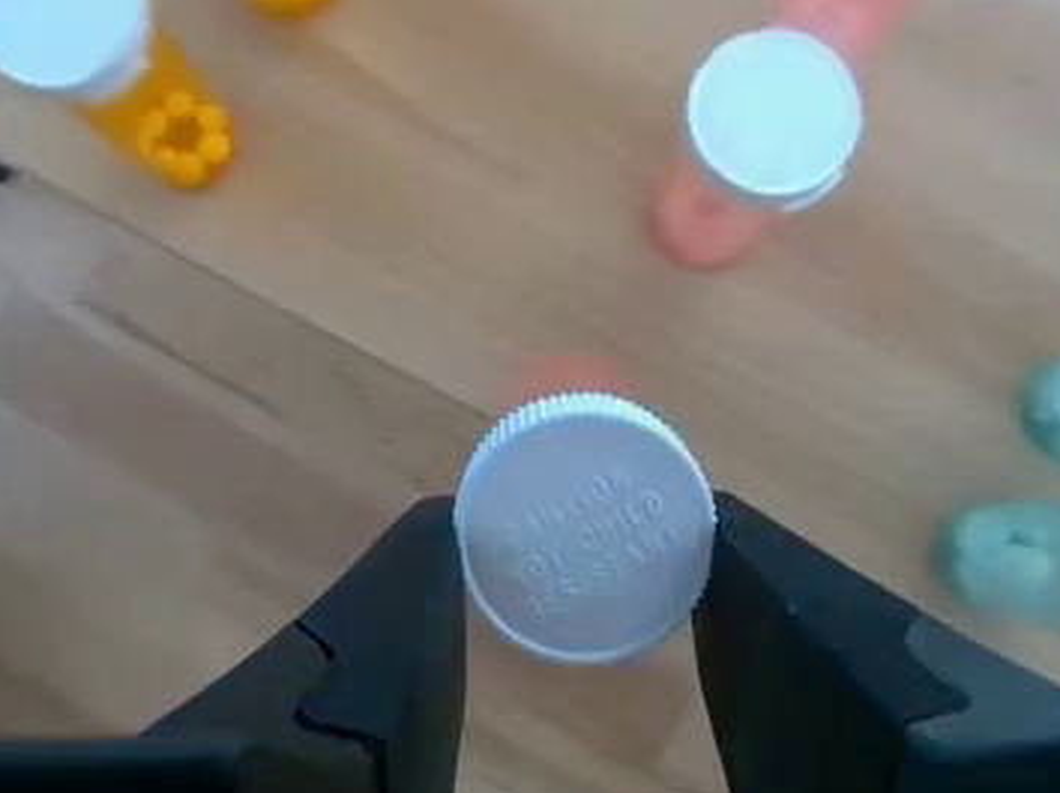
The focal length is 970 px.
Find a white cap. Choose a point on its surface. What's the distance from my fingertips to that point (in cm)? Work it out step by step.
Where the fingertips would meet: at (588, 535), depth ~ 10.9 cm
White cap: at (582, 507), depth ~ 9.4 cm
Ahead = object depth - fingertip depth = 9.4 - 10.9 = -1.5 cm
Right of the fingertips ~ -0.2 cm
Down from the fingertips ~ -0.5 cm
Total distance = sqrt(ahead**2 + right**2 + down**2) = sqrt((-1.5)**2 + (-0.2)**2 + (-0.5)**2) = 1.6 cm
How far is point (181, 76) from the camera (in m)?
0.19
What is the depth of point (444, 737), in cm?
8.6
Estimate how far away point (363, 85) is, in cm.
20.9
